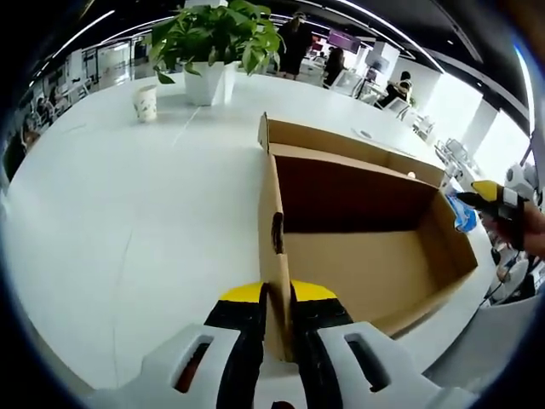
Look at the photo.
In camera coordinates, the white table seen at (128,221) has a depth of 7 inches.
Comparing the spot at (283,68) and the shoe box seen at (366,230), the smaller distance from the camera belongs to the shoe box seen at (366,230).
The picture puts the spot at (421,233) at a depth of 10 inches.
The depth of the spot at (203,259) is 7 inches.
